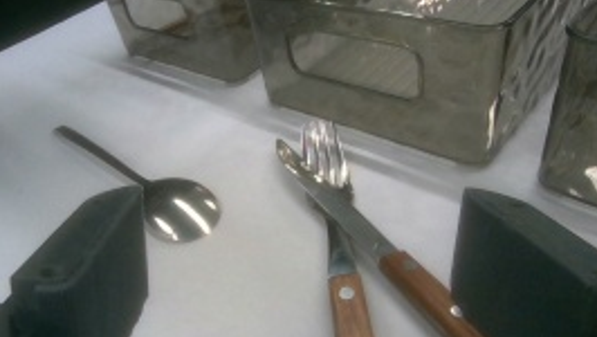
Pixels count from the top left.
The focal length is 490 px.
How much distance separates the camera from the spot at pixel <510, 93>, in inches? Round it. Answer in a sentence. The spot at pixel <510, 93> is at a depth of 9 inches.
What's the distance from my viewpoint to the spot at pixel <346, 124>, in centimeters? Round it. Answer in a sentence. The range from the camera to the spot at pixel <346, 124> is 29 centimeters.
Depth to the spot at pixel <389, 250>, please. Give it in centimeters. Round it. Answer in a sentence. Seen from the camera, the spot at pixel <389, 250> lies at a depth of 21 centimeters.
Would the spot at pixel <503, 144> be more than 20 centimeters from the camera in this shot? yes
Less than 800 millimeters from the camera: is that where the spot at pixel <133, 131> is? yes
